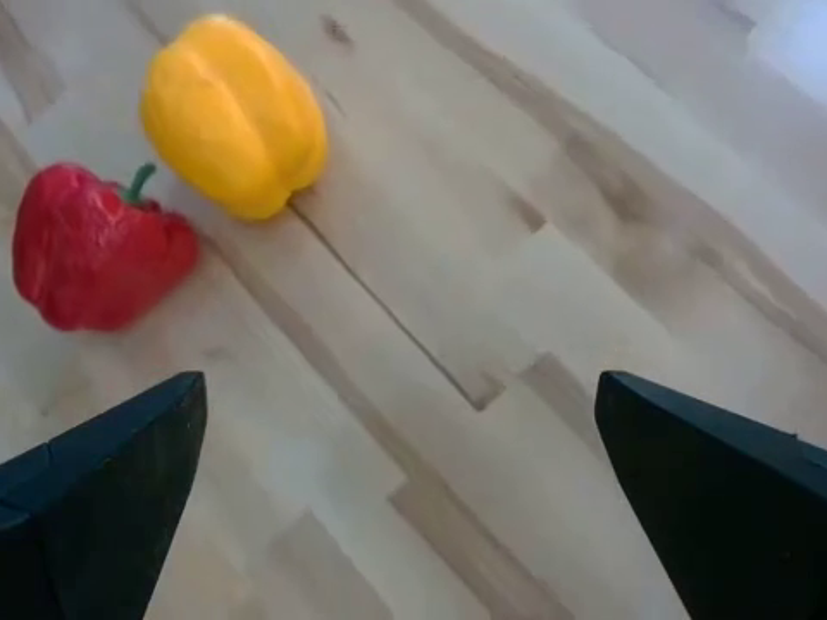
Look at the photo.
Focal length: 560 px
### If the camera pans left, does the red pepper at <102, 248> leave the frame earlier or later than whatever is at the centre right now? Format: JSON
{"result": "later"}

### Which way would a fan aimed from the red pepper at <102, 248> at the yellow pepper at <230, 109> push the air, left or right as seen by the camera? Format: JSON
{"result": "right"}

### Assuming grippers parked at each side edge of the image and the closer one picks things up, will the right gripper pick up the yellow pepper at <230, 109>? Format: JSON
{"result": "no"}

